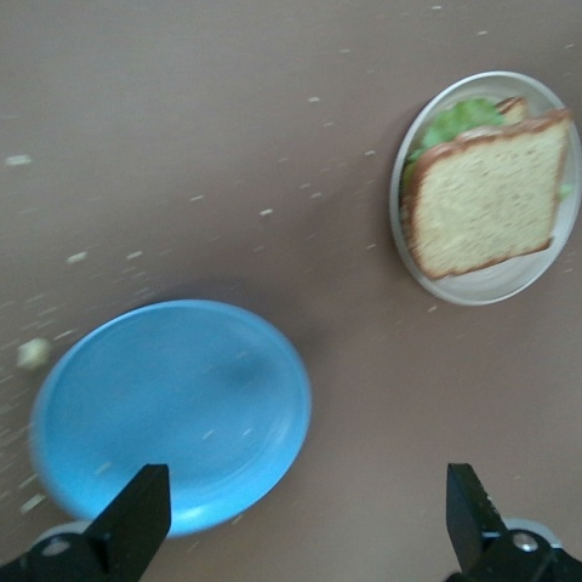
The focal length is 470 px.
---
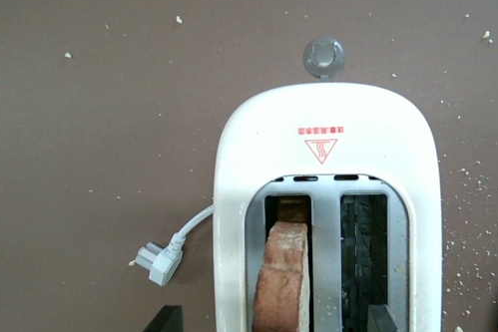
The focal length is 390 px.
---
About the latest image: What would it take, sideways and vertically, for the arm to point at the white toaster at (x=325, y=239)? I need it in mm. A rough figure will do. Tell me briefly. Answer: About 25 millimeters to the right and 21 millimeters up.
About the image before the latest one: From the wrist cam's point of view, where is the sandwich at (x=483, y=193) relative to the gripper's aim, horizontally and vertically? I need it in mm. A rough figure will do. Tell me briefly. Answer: Go 121 millimeters to the right and 124 millimeters up.
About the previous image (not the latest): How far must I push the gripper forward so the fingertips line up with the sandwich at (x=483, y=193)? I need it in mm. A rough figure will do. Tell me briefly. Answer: About 212 millimeters, forward only.
